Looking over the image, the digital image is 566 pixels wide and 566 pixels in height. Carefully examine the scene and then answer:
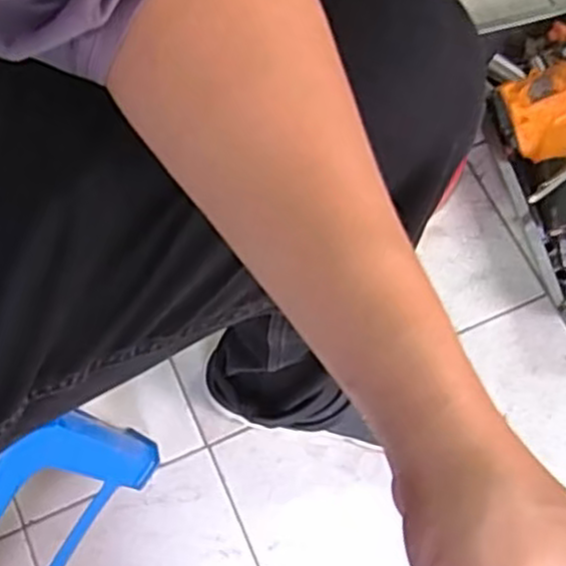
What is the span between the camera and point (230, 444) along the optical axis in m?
0.747

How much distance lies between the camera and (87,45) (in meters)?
0.290

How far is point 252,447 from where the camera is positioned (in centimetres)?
74.6

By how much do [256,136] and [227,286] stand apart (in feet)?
0.445

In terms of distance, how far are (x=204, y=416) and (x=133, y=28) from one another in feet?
1.759

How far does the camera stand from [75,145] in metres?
0.323

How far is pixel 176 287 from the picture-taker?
0.374 m

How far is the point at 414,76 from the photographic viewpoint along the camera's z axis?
349 mm

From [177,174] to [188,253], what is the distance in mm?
64

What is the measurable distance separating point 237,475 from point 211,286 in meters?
0.406

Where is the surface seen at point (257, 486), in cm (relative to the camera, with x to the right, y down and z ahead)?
(-2.5, 20.6, 73.0)

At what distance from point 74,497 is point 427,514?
2.011 ft

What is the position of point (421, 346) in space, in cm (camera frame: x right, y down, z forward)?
(4.3, 2.0, 22.9)

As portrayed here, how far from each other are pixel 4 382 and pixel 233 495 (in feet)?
1.275

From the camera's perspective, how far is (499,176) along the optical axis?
33.21 inches

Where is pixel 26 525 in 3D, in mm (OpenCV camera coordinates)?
(-255, 243, 728)

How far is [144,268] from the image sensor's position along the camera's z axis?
0.361m

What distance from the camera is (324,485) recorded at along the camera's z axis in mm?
725
